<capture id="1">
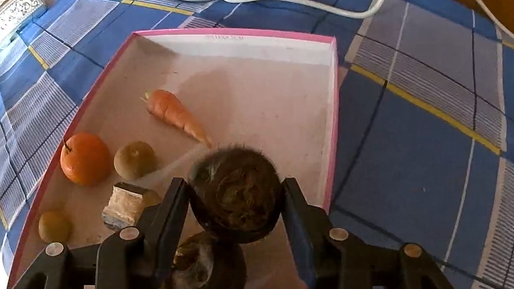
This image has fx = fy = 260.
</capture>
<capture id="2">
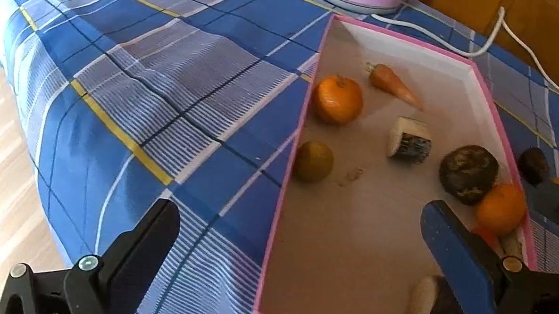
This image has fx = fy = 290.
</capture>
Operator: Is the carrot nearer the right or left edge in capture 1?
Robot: left
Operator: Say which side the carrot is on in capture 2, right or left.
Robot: right
